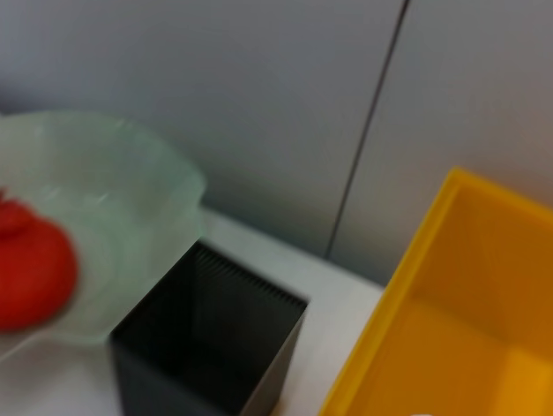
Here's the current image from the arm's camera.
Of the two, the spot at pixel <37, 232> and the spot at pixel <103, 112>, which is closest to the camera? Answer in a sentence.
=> From the camera's viewpoint, the closer of the spot at pixel <37, 232> and the spot at pixel <103, 112> is the spot at pixel <37, 232>.
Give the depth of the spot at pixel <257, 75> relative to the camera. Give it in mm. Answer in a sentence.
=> By my estimate, the spot at pixel <257, 75> is 385 mm from the camera.
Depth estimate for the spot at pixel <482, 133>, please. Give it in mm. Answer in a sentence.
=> The spot at pixel <482, 133> is at a depth of 340 mm.
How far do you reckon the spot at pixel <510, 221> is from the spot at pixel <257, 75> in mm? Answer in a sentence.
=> The distance separating the spot at pixel <510, 221> and the spot at pixel <257, 75> is roughly 198 mm.
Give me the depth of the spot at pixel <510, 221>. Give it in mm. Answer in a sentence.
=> From the viewpoint of this photo, the spot at pixel <510, 221> is 339 mm away.
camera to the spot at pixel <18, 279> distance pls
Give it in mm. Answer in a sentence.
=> From the viewpoint of this photo, the spot at pixel <18, 279> is 335 mm away.
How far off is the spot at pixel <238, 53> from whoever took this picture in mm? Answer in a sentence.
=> The spot at pixel <238, 53> appears at a camera distance of 380 mm.
